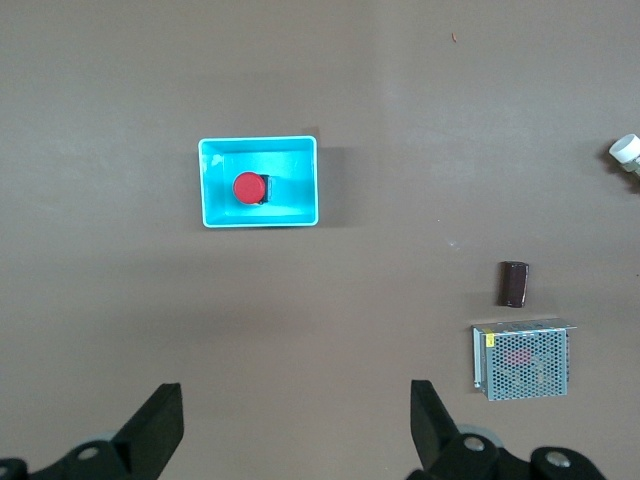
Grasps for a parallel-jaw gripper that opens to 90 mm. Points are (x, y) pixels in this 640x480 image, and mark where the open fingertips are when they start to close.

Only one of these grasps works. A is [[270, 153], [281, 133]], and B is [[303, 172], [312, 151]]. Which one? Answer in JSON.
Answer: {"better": "A", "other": "finger_hits_object"}

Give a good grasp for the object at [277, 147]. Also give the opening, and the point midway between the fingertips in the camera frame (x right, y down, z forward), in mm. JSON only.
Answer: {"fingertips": [[260, 132], [261, 154]], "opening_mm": 27, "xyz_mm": [-80, -129, 495]}

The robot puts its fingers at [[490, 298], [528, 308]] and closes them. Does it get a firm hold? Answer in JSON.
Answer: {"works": true}

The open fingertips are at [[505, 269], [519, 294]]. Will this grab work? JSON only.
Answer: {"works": false, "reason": "too_narrow"}

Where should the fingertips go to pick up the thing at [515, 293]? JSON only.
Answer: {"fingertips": [[497, 282], [528, 284]]}

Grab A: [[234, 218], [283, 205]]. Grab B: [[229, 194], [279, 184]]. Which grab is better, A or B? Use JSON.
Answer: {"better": "B", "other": "slips"}

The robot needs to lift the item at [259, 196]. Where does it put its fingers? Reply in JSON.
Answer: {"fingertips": [[251, 211], [255, 164]]}

